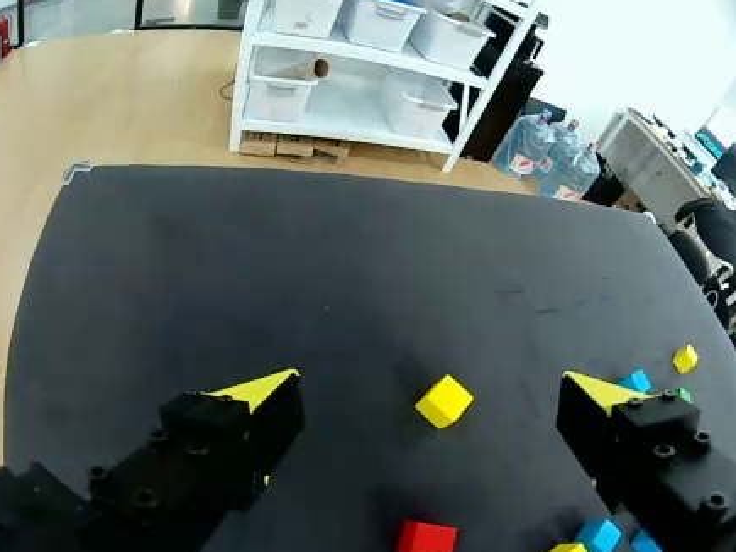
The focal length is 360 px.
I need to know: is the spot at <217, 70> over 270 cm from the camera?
no
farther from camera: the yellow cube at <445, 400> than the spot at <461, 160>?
no
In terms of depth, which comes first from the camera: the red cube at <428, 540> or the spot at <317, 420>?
It looks like the red cube at <428, 540> is nearer.
